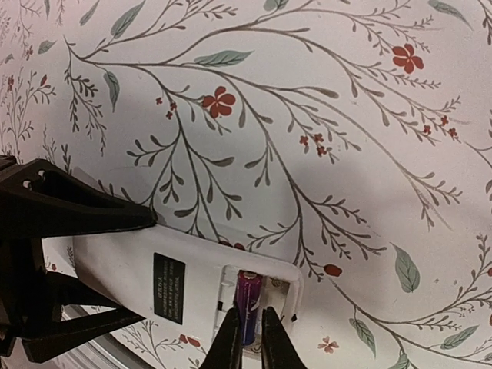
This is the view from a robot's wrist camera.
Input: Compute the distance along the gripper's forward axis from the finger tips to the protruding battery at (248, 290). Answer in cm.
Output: 1.4 cm
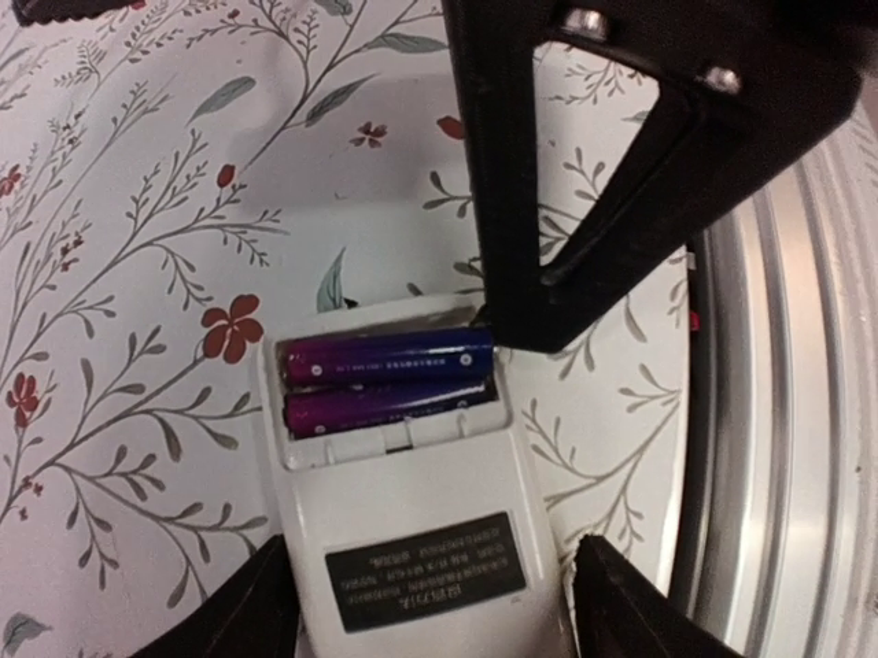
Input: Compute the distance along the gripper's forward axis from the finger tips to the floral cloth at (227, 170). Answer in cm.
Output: 7.1 cm
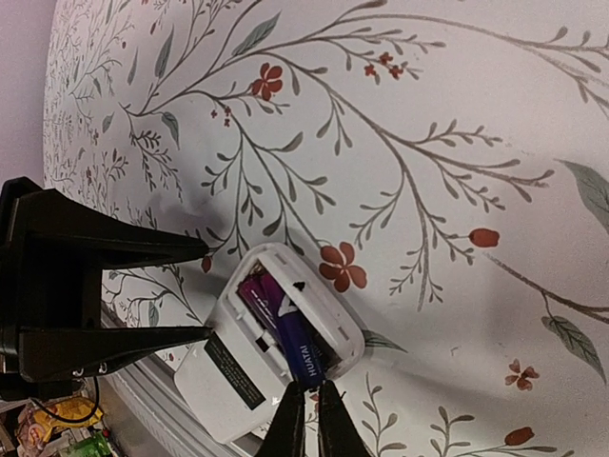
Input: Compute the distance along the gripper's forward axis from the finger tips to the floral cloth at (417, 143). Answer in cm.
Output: 2.5 cm
